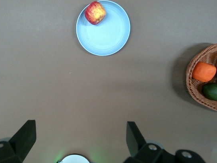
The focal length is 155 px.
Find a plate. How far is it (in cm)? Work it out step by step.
Position in the image: (109, 34)
Opposite edges: (78, 39), (128, 16)
Size in the image = sqrt((128 - 78)**2 + (39 - 16)**2) = 55 px
Real size ~ 20.1 cm
Distance from the camera = focal length * real size / size in the image = 155 * 20.1 / 55 = 56.6 cm
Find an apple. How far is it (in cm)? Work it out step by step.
Position in the image: (95, 12)
Opposite edges: (87, 20), (102, 6)
Size in the image = sqrt((102 - 87)**2 + (20 - 6)**2) = 21 px
Real size ~ 6.8 cm
Distance from the camera = focal length * real size / size in the image = 155 * 6.8 / 21 = 50.2 cm
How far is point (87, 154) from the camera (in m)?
0.72
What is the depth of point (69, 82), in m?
0.64
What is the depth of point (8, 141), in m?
0.11
